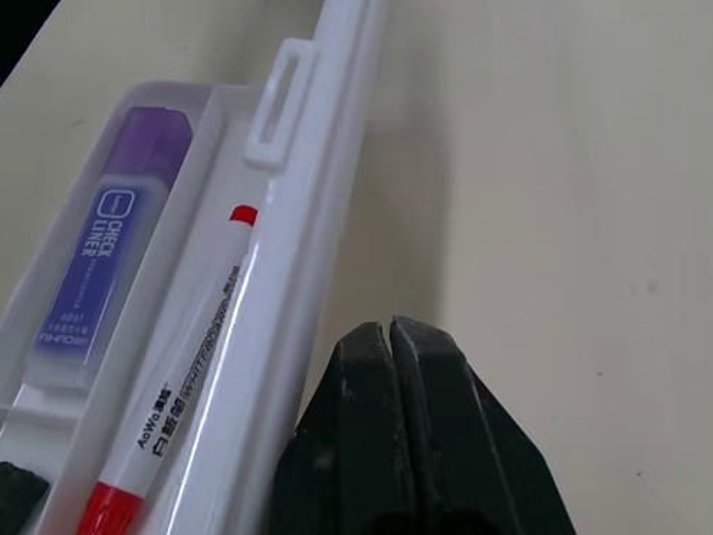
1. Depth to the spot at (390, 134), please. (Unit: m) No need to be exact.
0.22 m.
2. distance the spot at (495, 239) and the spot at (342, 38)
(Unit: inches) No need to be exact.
4 in.
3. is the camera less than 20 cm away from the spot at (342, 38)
Yes.
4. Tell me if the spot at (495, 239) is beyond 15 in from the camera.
No.
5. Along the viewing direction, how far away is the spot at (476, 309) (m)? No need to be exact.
0.18 m.
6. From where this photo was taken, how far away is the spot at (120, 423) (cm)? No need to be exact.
16 cm.
